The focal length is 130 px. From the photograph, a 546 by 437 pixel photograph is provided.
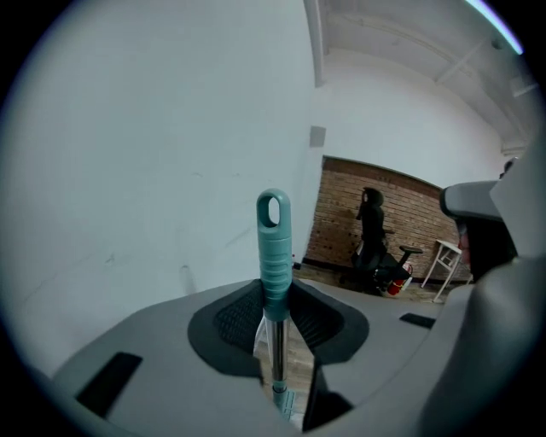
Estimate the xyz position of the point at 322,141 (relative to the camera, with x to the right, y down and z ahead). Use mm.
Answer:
(491, -771, 1144)

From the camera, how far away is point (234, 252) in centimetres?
25.6

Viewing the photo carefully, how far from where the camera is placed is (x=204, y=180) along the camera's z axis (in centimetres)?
14.4

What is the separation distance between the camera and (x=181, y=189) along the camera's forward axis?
116 millimetres

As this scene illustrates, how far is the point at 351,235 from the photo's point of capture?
1.477 m

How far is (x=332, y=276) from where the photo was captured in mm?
1506

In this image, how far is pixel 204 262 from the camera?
17.3 cm

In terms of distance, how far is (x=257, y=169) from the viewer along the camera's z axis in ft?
0.895

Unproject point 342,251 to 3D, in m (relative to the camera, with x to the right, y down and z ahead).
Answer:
(0.892, 0.443, 1.541)

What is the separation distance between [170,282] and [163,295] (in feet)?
0.062

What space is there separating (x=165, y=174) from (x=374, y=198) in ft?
4.250

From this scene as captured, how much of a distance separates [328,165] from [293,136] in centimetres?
107.2

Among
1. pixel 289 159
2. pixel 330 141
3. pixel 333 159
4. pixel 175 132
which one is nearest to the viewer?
pixel 175 132

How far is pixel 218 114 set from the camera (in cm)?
13.0

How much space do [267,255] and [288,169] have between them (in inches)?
21.18

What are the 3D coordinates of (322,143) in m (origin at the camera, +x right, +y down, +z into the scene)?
(0.491, -0.758, 1.173)

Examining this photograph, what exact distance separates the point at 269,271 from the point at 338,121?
159.7 cm

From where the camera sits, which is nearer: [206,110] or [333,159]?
[206,110]

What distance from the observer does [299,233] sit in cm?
145.6

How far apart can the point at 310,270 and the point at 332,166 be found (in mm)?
1320

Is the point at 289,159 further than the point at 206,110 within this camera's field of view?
Yes

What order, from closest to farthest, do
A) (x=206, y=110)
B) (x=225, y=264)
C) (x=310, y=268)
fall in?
(x=206, y=110) → (x=225, y=264) → (x=310, y=268)

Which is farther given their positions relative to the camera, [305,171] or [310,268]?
[310,268]
